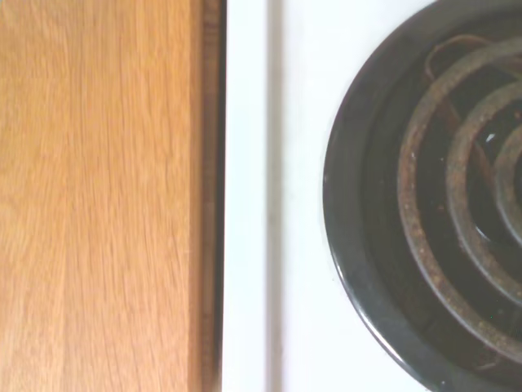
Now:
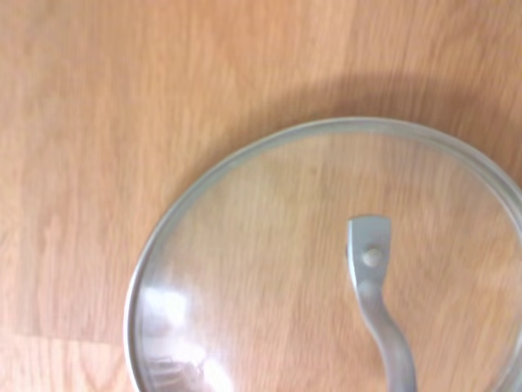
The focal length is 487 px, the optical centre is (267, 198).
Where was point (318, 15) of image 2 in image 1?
out of view
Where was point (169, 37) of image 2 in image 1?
out of view
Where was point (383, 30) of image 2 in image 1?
out of view
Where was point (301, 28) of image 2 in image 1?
out of view
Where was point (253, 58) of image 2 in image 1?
out of view
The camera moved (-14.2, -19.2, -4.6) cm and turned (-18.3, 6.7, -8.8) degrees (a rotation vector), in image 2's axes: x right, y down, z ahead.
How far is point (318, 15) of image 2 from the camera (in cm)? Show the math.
Match in image 1: out of view, so can't triangulate
Depth by eye ≈ 15.9 cm
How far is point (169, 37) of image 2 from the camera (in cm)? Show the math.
Match in image 1: out of view, so can't triangulate
Depth by eye ≈ 15.8 cm
